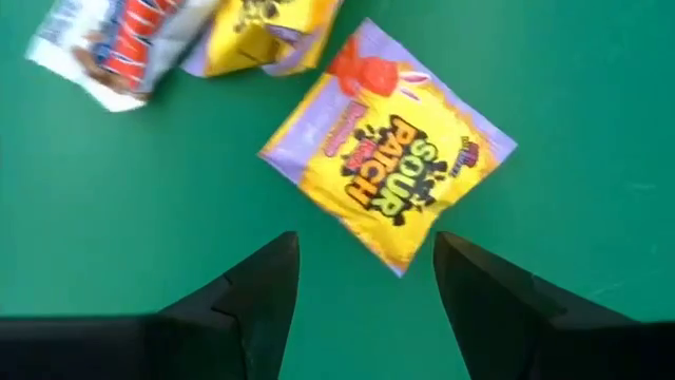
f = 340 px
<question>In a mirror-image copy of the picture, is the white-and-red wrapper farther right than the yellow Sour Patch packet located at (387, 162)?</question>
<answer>Yes.</answer>
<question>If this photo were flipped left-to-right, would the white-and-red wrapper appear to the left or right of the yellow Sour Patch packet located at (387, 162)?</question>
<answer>Right.</answer>
